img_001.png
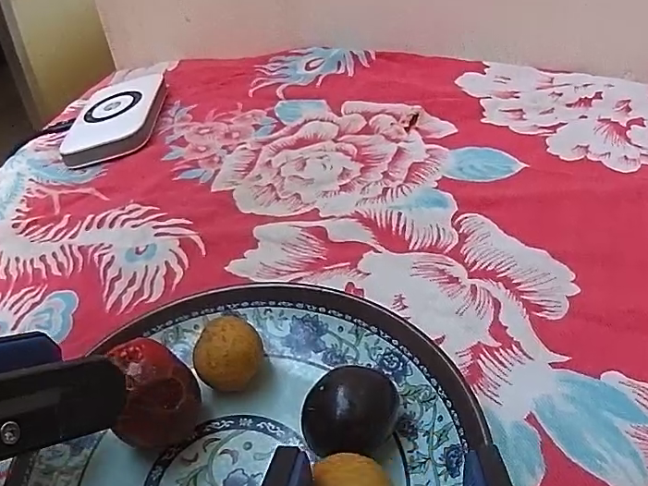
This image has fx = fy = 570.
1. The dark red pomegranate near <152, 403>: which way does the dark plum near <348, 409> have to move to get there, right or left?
left
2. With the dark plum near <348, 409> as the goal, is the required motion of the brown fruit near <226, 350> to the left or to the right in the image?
right
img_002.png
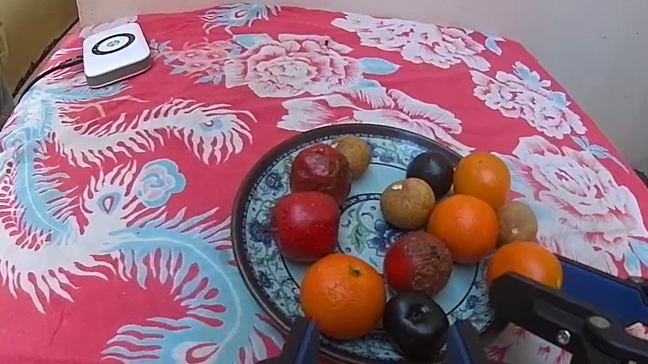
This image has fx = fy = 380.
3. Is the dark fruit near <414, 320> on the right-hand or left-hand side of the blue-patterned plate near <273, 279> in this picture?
right
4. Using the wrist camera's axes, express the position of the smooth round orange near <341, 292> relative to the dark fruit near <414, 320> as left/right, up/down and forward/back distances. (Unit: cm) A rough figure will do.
3 cm left; 1 cm up; 0 cm back
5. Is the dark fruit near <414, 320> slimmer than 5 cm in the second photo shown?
yes
